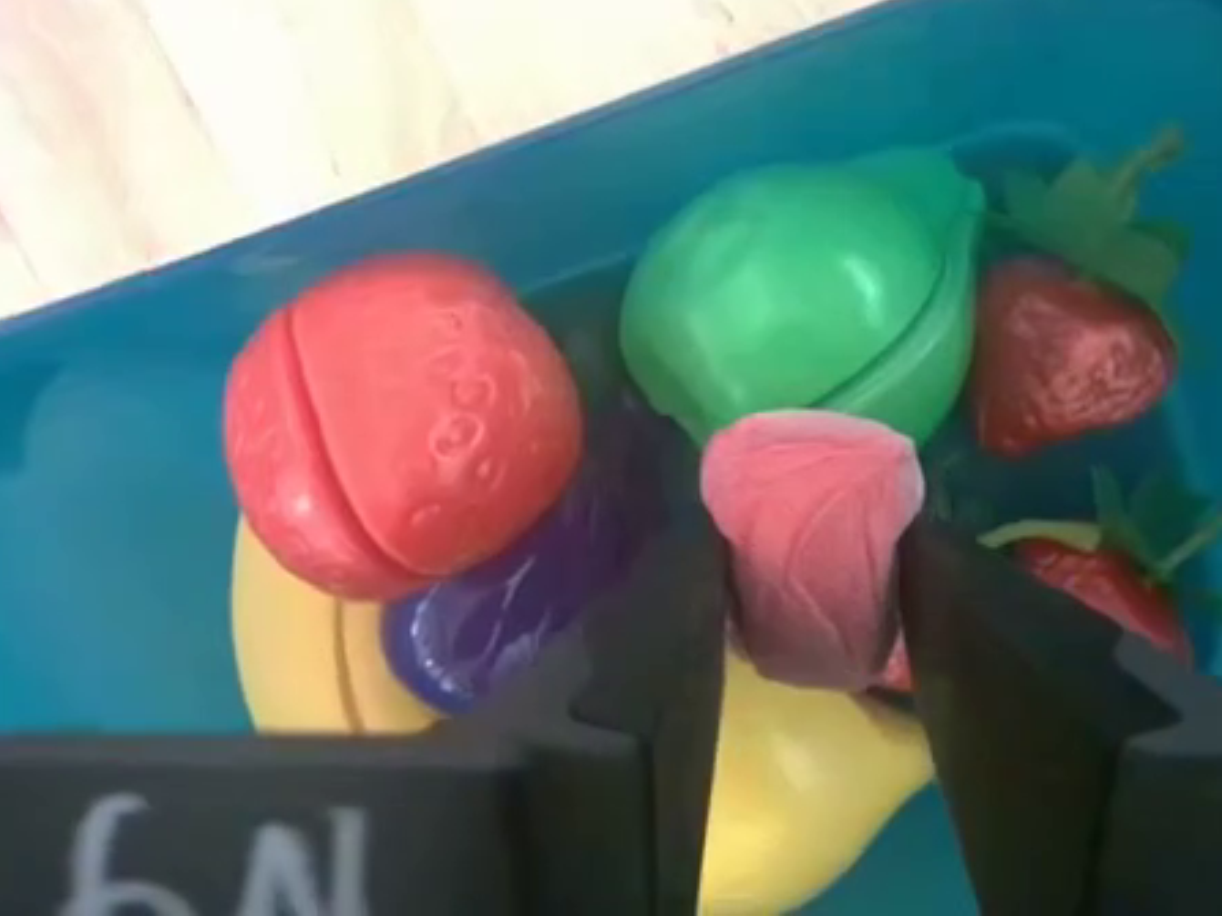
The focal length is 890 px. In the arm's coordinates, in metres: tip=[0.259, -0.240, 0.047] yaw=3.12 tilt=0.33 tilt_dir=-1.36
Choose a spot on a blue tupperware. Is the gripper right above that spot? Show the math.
Blue tupperware: at (47, 479)
Where the gripper would land: (797, 569)
Gap right in the picture: about -0.108 m
Gap up in the picture: about 0.008 m
Picture right, in the arm's axes = (cos(yaw), sin(yaw)) = (cos(3.12), sin(3.12)) = (-1.000, 0.022)
Picture up, in the arm's axes = (-sin(yaw), cos(yaw)) = (-0.022, -1.000)
Move = gap right * picture right + gap up * picture up = -0.108 * (-1.000, 0.022) + 0.008 * (-0.022, -1.000) = (0.108, -0.010) m
Target = tip + move = (0.259, -0.240) + (0.108, -0.010) = (0.367, -0.250) m
Distance to move = sqrt(0.108^2 + (-0.010)^2) = 0.108 m
Lined up (within 0.02 m)? 0.108 >= 0.02, so no
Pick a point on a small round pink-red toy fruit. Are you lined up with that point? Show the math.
Small round pink-red toy fruit: at (400, 414)
Where the gripper would land: (797, 569)
Gap right in the picture: about -0.043 m
Gap up in the picture: about 0.019 m
Picture right, in the arm's axes = (cos(yaw), sin(yaw)) = (cos(3.12), sin(3.12)) = (-1.000, 0.022)
Picture up, in the arm's axes = (-sin(yaw), cos(yaw)) = (-0.022, -1.000)
Move = gap right * picture right + gap up * picture up = -0.043 * (-1.000, 0.022) + 0.019 * (-0.022, -1.000) = (0.043, -0.020) m
Target = tip + move = (0.259, -0.240) + (0.043, -0.020) = (0.302, -0.260) m
Distance to move = sqrt(0.043^2 + (-0.020)^2) = 0.047 m
Lined up (within 0.02 m)? 0.047 >= 0.02, so no
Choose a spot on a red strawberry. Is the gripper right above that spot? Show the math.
Red strawberry: at (1075, 345)
Where the gripper would land: (797, 569)
Gap right in the picture: about 0.042 m
Gap up in the picture: about 0.029 m
Picture right, in the arm's axes = (cos(yaw), sin(yaw)) = (cos(3.12), sin(3.12)) = (-1.000, 0.022)
Picture up, in the arm's axes = (-sin(yaw), cos(yaw)) = (-0.022, -1.000)
Move = gap right * picture right + gap up * picture up = 0.042 * (-1.000, 0.022) + 0.029 * (-0.022, -1.000) = (-0.043, -0.028) m
Target = tip + move = (0.259, -0.240) + (-0.043, -0.028) = (0.216, -0.268) m
Distance to move = sqrt((-0.043)^2 + (-0.028)^2) = 0.051 m
Lined up (within 0.02 m)? 0.051 >= 0.02, so no
